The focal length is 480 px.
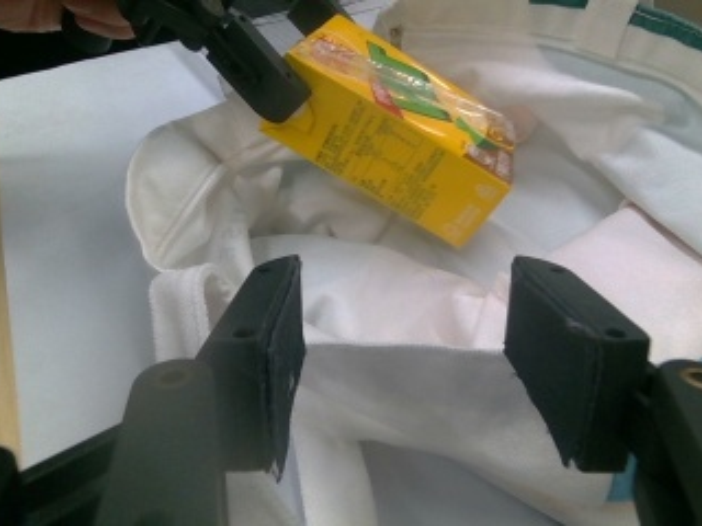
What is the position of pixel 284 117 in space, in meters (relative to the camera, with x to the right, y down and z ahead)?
(-0.028, -0.061, 0.200)

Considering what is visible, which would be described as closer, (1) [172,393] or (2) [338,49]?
(1) [172,393]

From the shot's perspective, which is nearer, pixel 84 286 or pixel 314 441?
pixel 314 441

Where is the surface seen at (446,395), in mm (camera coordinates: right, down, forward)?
(27, 38, 134)

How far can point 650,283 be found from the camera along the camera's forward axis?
0.604 feet

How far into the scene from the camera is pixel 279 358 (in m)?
0.078

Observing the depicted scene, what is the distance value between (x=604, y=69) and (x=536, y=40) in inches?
1.65

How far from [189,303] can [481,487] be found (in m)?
0.120

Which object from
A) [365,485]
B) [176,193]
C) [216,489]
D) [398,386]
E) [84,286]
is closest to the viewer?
[216,489]

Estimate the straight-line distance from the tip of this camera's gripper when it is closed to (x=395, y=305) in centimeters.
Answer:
9.7

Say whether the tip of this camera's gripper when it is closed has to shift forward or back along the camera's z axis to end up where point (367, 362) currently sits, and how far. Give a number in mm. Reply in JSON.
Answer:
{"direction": "forward", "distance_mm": 20}

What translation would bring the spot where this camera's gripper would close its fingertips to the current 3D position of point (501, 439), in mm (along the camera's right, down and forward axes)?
(32, 45, 24)

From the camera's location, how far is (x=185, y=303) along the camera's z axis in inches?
4.74

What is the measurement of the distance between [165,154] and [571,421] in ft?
0.591

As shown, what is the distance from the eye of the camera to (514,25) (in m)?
0.271

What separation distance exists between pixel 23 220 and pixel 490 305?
297 mm

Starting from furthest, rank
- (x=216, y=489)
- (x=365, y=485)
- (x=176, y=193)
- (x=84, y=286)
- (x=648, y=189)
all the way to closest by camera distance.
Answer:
(x=84, y=286) > (x=648, y=189) > (x=176, y=193) > (x=365, y=485) > (x=216, y=489)

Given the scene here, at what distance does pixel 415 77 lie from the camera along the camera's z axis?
0.228m

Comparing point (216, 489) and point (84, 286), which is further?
point (84, 286)

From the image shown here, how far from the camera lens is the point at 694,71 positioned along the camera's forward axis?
0.733 ft

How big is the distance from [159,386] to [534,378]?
6.5cm

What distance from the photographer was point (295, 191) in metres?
0.273

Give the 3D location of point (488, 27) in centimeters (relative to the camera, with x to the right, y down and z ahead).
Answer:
(8.1, -13.9, 27.7)

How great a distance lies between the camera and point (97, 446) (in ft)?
0.212

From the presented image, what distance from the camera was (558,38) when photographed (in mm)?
263

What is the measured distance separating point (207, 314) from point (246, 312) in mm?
35

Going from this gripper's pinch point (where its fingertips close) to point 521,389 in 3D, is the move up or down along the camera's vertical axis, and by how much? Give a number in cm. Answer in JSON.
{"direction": "down", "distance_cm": 2.7}
